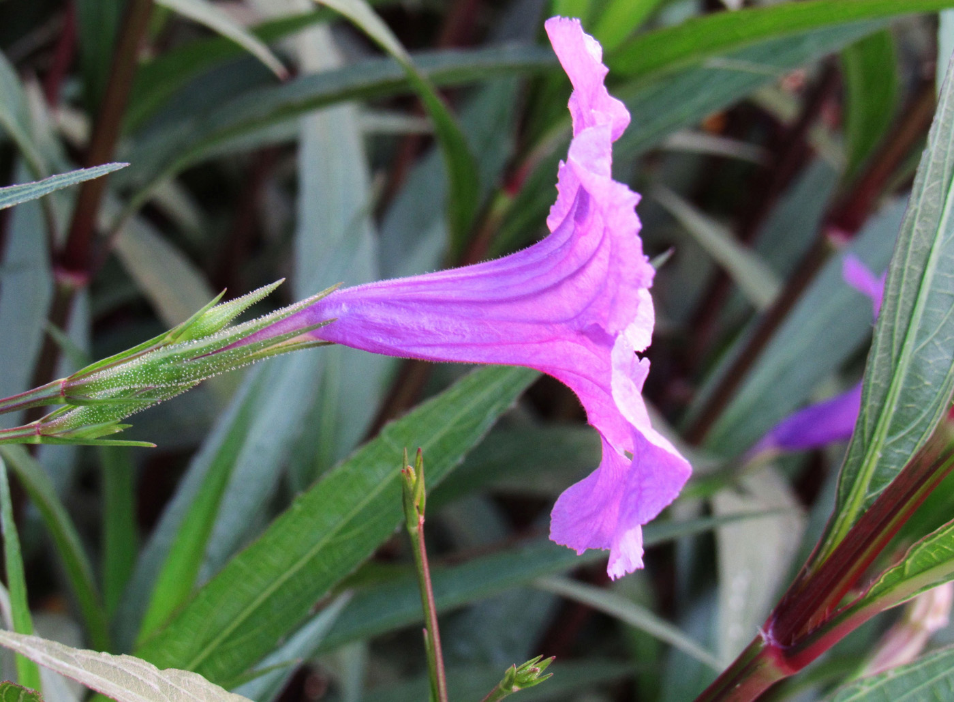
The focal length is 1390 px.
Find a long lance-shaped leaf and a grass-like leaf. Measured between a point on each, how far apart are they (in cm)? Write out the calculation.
Long lance-shaped leaf: pixel (483, 580), depth ≈ 16.6 cm
Grass-like leaf: pixel (326, 533), depth ≈ 13.3 cm
Difference in the image plane ≈ 1.8 cm
Depth difference = 16.6 - 13.3 = 3.3 cm
Straight-line distance = √(difference in the image plane² + depth difference²) = √(1.8² + 3.3²) = 3.8 cm
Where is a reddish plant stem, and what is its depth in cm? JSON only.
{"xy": [820, 251], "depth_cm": 21.3}
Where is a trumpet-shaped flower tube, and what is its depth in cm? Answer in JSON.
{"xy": [552, 319], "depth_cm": 11.3}
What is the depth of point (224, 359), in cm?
11.2
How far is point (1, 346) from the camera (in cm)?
19.1
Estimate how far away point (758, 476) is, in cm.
21.9
